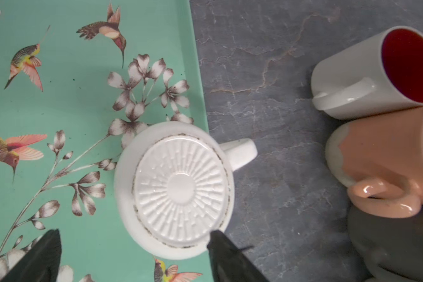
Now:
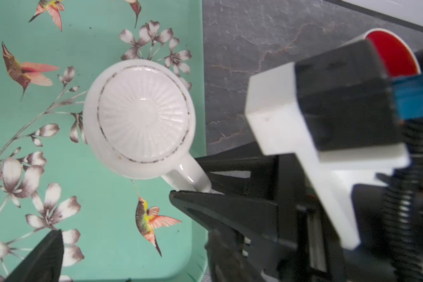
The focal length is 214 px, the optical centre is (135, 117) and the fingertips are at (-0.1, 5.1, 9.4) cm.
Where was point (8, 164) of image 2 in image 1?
[12, 256]
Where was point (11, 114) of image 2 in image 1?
[6, 201]
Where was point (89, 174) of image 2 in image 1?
[99, 247]
